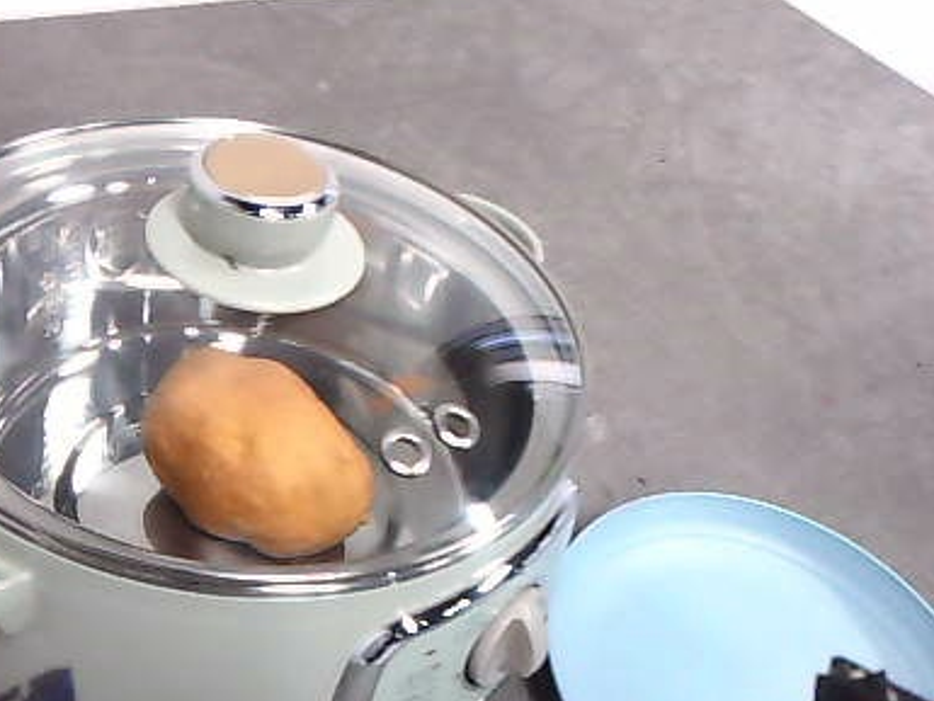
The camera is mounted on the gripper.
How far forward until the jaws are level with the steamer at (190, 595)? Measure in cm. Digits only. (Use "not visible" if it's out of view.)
15.6

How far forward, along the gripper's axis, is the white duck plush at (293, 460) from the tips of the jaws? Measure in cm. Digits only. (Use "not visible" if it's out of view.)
not visible

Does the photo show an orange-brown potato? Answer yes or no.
Yes.

